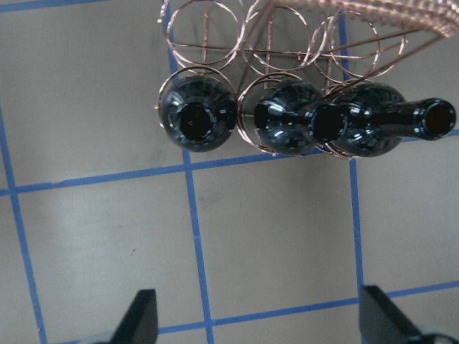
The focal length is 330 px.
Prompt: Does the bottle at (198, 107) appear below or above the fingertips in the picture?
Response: above

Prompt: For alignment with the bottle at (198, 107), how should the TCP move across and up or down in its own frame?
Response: left by 3.4cm / up by 9.3cm

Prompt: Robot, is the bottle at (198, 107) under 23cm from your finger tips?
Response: yes

